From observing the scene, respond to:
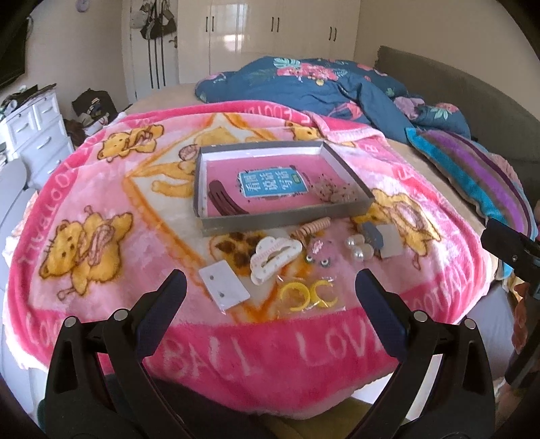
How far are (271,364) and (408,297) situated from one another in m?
0.21

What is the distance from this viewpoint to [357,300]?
0.24 meters

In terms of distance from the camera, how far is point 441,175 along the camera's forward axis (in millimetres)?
559

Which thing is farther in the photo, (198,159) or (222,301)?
(198,159)

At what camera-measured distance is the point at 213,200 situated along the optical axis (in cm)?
35.1

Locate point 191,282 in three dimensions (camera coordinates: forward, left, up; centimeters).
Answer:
(23.8, 9.8, -8.4)

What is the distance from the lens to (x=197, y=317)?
8.12 inches

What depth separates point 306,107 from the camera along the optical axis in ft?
2.06

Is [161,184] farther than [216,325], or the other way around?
[161,184]

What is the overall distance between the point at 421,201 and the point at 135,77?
3699 mm

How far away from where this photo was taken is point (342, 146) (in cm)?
54.1

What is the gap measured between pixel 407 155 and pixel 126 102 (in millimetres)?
3623

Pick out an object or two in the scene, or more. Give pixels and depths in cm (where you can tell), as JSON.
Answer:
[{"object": "pink blanket", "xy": [84, 189]}, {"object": "grey tray", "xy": [287, 221], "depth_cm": 31.9}, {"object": "white earring card", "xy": [223, 286], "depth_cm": 23.3}, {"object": "blue-grey clip", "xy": [371, 235], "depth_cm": 28.4}, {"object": "dark maroon hair clip", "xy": [224, 203], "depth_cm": 34.6}, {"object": "pale card", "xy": [390, 240], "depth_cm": 30.1}]

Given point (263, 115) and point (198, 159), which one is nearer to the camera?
point (198, 159)

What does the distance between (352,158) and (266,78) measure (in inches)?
17.15

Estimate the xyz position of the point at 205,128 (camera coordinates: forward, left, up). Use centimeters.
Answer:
(57.9, 19.8, 26.5)

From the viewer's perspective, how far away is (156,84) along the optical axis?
2412 millimetres

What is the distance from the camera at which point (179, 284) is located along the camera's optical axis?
9.6 centimetres
